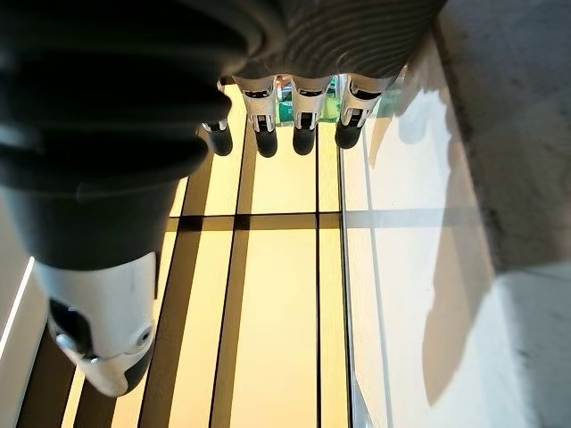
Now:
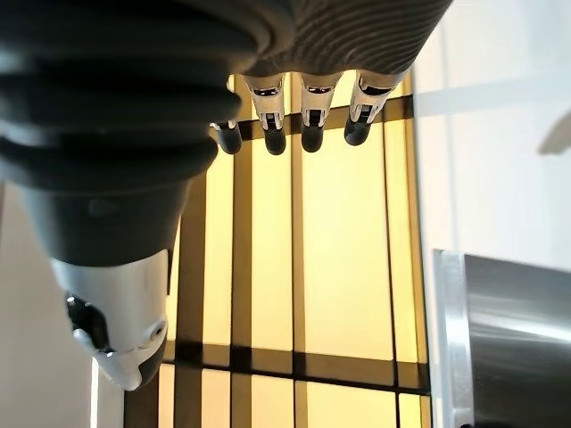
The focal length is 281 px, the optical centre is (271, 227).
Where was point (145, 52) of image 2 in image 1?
on the gripper
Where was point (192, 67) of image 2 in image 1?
on the gripper
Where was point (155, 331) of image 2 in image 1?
on the gripper
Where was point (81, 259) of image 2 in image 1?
on the gripper
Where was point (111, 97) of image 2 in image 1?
on the gripper
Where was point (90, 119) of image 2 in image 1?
on the gripper
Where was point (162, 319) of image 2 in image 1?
on the gripper
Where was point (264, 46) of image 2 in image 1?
on the gripper
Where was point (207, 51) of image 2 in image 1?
on the gripper
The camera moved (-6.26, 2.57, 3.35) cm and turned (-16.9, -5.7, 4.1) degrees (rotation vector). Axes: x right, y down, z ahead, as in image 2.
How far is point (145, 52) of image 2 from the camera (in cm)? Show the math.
In image 1: it moves with the camera, so can't triangulate
Depth by eye ≈ 5.2 cm
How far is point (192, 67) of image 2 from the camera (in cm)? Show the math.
In image 1: it moves with the camera, so can't triangulate
Depth by eye ≈ 5.7 cm
